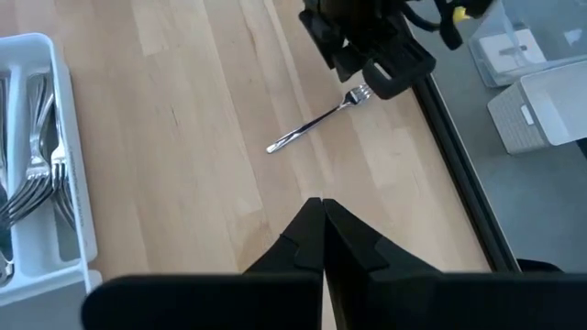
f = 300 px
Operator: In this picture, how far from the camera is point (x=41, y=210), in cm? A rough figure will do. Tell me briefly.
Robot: Point (x=41, y=210) lies at roughly 32cm from the camera.
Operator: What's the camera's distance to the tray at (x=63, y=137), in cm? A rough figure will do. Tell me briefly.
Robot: In this image, the depth of the tray at (x=63, y=137) is roughly 31cm.
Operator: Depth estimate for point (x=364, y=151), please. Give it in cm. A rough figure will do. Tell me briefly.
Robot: Seen from the camera, point (x=364, y=151) lies at a depth of 38cm.
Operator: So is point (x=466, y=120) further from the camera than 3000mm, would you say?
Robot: no
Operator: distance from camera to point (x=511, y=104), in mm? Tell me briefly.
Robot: Point (x=511, y=104) appears at a camera distance of 1293mm.
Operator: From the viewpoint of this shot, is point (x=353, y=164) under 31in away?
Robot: yes
